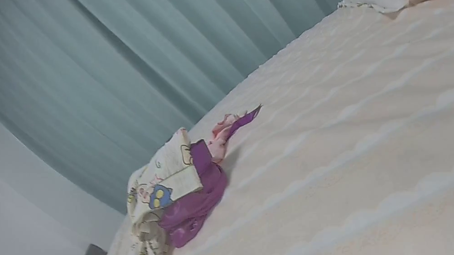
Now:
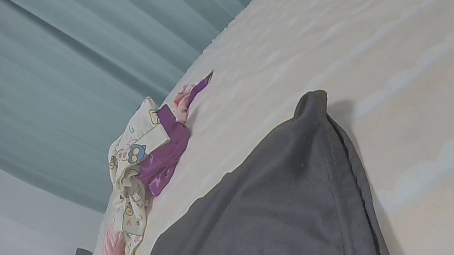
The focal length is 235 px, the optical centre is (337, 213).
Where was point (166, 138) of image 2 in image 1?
[197, 185]
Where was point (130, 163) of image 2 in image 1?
[151, 207]
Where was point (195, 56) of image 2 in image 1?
[239, 80]
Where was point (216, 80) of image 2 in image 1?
[265, 118]
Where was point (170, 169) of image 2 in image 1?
[198, 222]
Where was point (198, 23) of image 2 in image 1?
[243, 44]
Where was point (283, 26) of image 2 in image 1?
[358, 71]
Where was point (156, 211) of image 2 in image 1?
out of view
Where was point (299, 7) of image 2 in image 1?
[377, 50]
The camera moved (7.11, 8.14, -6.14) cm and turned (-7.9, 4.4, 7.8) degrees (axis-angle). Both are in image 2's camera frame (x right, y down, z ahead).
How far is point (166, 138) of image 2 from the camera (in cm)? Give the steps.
Match in image 1: (197, 185)
Lens distortion: too large to triangulate
Depth by eye ~ 35.4 cm
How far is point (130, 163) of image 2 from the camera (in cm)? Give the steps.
Match in image 1: (151, 207)
Lens distortion: too large to triangulate
Depth by eye ~ 32.8 cm
